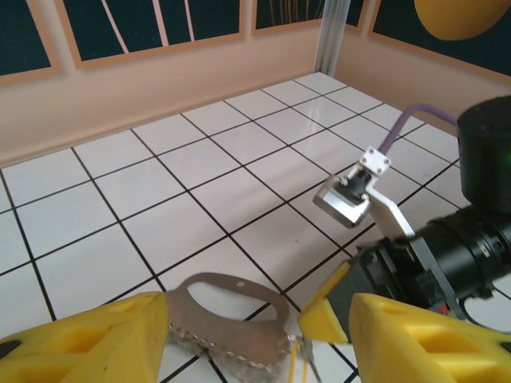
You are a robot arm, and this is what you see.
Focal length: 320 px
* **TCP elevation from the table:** 22 cm
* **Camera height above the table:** 31 cm
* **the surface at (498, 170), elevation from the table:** 20 cm
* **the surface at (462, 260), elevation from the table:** 14 cm
